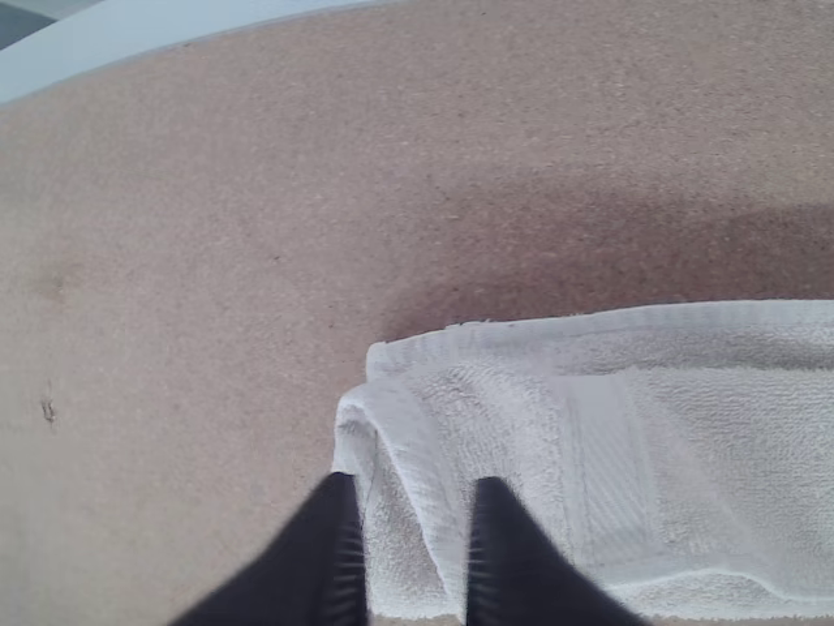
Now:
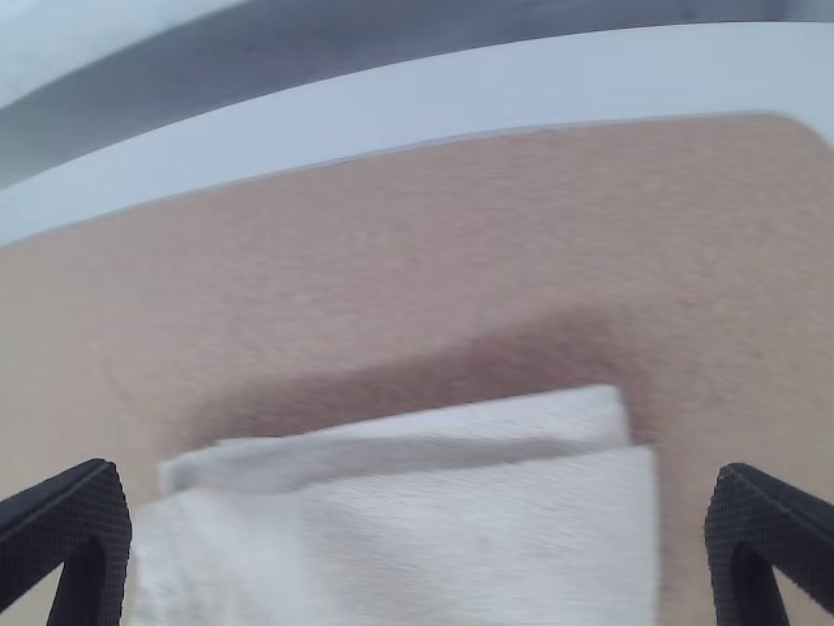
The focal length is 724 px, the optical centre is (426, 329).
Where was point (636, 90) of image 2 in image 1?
out of view
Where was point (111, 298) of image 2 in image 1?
[251, 133]
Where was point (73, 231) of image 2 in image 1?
[194, 54]
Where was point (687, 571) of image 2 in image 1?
out of view
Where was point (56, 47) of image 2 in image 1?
out of view
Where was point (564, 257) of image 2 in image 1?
[826, 140]
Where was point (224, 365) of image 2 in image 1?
[415, 221]
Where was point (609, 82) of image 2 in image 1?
out of view
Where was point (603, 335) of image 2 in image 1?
out of view
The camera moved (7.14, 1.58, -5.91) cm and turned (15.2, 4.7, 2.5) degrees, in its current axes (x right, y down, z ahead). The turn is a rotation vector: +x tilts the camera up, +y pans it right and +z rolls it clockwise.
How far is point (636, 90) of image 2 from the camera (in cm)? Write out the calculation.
Match in image 1: out of view, so can't triangulate
Depth by eye ≈ 31.5 cm
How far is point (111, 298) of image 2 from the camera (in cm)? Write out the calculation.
Match in image 1: (251, 133)
Lens distortion: too large to triangulate
Depth by eye ≈ 37.4 cm
